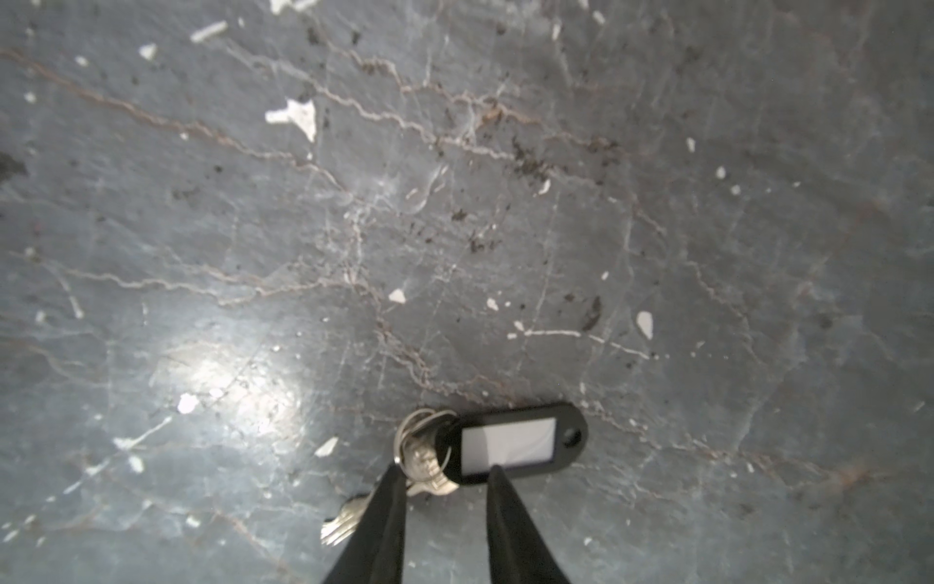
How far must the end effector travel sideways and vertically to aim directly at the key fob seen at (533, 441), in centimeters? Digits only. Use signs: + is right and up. [+2.5, +0.4]
